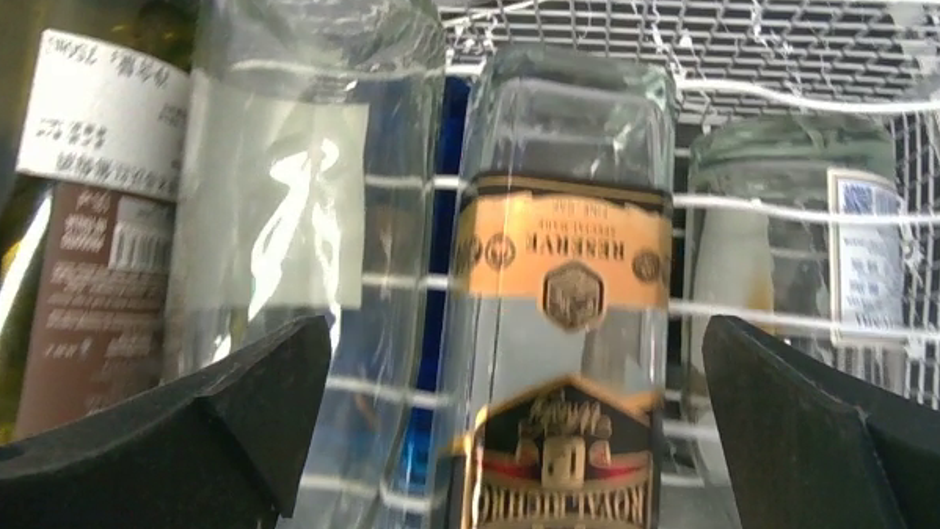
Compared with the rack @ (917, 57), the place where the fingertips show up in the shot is lower.
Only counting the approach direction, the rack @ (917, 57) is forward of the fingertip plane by 195 mm.
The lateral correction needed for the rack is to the right.
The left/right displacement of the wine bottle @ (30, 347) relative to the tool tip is 147 mm left.
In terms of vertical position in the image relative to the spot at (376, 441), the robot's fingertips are further up.
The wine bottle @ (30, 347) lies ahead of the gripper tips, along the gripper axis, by 27 mm.
